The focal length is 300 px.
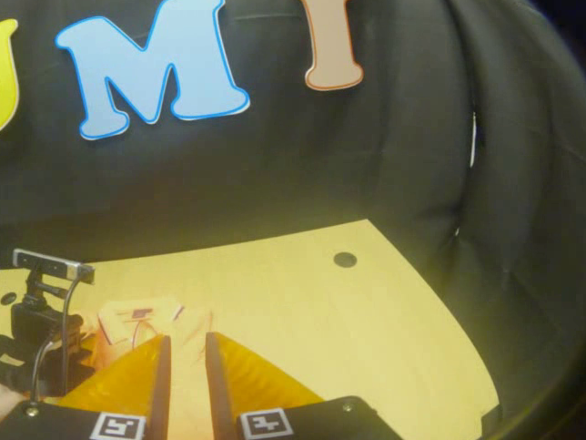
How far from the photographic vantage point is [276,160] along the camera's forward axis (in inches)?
25.55

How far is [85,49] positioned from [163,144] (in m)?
0.296

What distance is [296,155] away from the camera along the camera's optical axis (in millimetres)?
658

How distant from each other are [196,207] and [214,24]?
0.468 metres

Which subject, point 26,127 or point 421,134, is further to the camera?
point 421,134

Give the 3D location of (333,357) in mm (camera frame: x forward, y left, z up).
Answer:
(439, -87, -251)

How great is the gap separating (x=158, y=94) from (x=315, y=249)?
0.533 metres

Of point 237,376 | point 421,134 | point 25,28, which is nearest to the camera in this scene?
point 237,376

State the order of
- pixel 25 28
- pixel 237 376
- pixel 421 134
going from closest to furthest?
pixel 237 376 → pixel 25 28 → pixel 421 134

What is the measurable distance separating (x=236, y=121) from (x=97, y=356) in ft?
1.936

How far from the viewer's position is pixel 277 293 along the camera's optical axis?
58.1cm

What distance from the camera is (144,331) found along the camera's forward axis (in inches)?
17.63

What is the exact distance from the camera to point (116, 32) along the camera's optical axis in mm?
391

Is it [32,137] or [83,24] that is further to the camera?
[32,137]

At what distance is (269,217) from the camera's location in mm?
722

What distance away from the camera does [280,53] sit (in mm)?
530

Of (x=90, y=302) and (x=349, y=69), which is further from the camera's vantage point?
(x=349, y=69)

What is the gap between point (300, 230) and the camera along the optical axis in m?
0.776

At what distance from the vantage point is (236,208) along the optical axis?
2.228ft

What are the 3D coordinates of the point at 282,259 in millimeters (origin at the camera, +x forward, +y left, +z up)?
(682, 22, -103)

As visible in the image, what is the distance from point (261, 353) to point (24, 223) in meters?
0.659

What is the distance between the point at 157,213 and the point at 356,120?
21.03 inches

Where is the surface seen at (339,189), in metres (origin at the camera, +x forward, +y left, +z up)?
(0.745, -0.124, 0.084)
